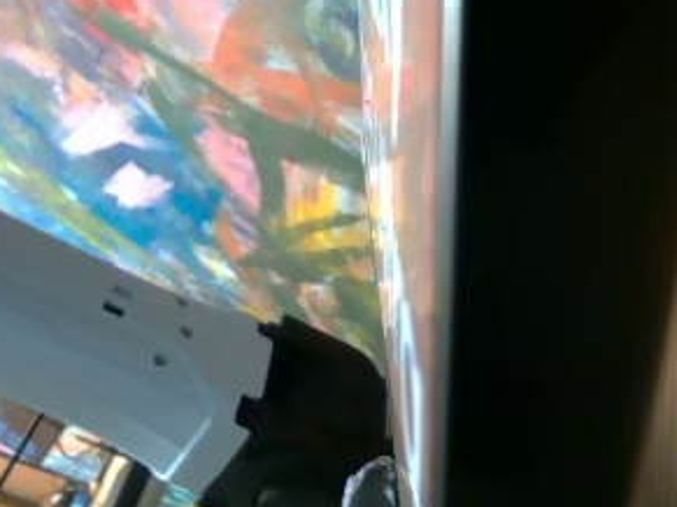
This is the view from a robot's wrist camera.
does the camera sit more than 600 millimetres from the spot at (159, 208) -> yes
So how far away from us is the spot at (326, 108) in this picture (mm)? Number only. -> 1012
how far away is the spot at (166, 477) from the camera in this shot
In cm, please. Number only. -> 30
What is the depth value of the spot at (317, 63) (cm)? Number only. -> 95
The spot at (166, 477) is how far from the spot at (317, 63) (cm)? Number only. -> 73
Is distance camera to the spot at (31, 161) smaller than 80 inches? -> yes
